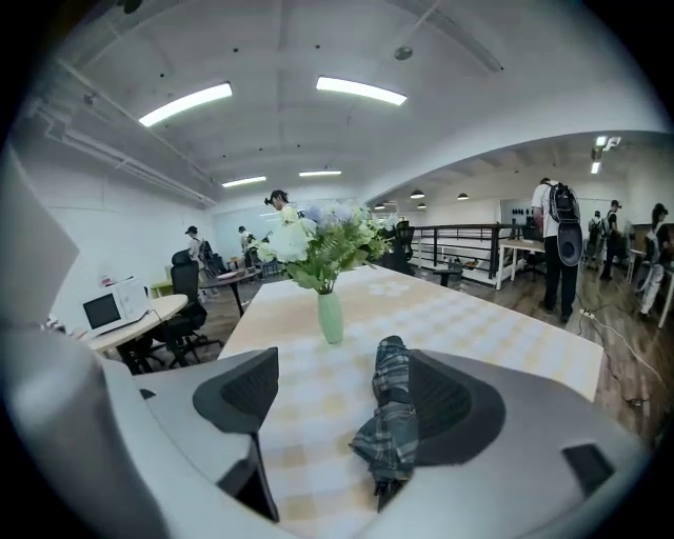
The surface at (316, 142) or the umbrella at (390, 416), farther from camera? The surface at (316, 142)
